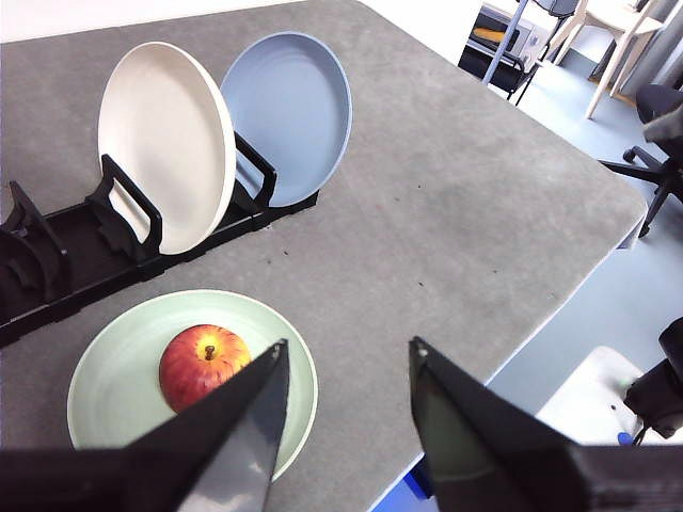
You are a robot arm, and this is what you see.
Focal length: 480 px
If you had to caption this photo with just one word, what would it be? Tableware
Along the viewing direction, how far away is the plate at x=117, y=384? 41.4 cm.
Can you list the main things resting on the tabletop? Plates, an apple, a black rack
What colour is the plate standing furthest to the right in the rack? It is a light, greyish blue.
